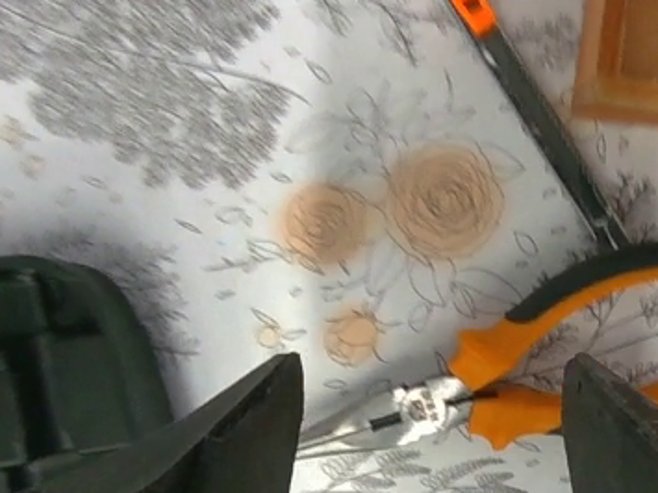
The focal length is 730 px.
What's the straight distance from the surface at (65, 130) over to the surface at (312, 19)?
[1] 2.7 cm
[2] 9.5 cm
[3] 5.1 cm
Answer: [2] 9.5 cm
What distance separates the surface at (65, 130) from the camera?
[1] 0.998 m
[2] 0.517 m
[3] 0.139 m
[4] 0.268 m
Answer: [4] 0.268 m
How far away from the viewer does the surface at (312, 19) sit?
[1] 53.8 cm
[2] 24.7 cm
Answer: [2] 24.7 cm
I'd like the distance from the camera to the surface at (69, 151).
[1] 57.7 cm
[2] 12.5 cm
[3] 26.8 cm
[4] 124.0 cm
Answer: [3] 26.8 cm
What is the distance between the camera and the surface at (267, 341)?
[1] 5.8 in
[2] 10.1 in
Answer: [2] 10.1 in
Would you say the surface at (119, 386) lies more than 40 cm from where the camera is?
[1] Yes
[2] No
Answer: [2] No
